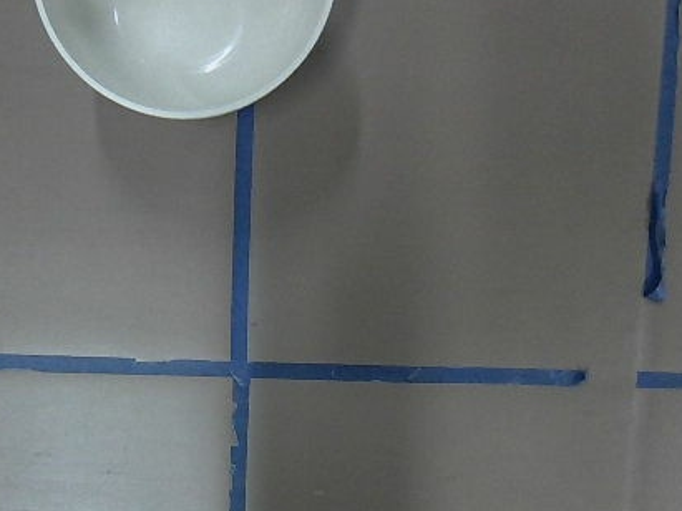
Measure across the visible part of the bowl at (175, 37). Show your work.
Real size ≈ 13.1 cm
Edges: (50, 38), (317, 38)
Apparent size = 317 - 50 = 267 px
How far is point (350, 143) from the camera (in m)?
0.448
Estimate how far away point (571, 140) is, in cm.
44.5
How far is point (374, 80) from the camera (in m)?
0.445
